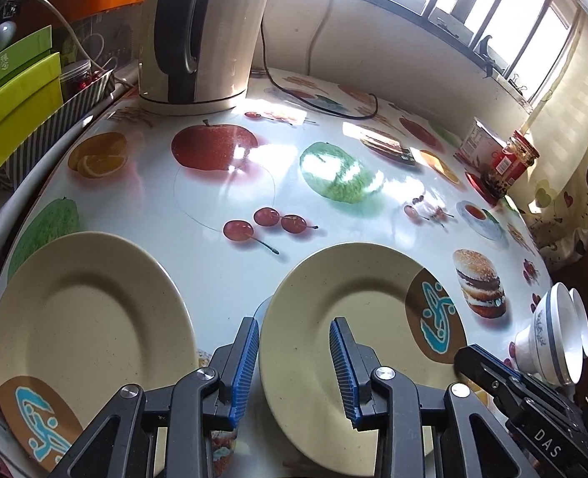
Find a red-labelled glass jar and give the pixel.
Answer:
[514, 164]

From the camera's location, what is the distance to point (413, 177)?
28.8 cm

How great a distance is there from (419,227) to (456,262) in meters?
0.055

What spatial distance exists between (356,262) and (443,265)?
0.378ft

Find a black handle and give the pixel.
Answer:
[174,32]

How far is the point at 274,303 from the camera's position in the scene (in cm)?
13.0

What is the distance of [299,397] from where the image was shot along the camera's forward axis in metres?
0.108

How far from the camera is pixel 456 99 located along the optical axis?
459mm

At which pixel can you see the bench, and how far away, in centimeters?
(335,230), 19.8 centimeters

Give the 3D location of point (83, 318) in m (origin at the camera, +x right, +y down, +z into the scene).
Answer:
(-0.119, 0.042, 0.102)

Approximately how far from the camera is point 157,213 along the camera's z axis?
0.538ft

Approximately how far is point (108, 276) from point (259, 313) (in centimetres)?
9.3

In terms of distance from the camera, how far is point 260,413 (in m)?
0.111

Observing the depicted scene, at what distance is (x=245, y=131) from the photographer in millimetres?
247

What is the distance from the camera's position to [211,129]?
235mm

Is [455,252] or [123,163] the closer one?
[123,163]

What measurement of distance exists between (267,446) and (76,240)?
0.162 meters

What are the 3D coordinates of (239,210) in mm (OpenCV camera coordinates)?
(-40, -22, 184)

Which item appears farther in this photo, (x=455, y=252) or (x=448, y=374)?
(x=455, y=252)

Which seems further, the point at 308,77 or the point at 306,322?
the point at 308,77
